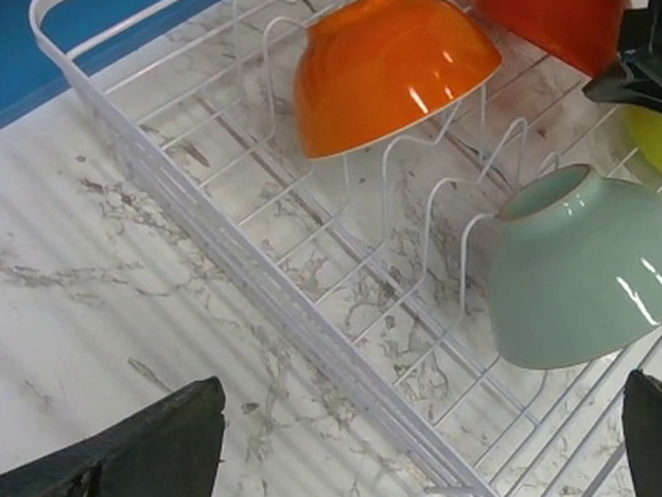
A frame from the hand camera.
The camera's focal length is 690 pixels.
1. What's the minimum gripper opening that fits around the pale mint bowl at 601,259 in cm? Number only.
10.5
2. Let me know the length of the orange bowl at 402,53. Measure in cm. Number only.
10.0
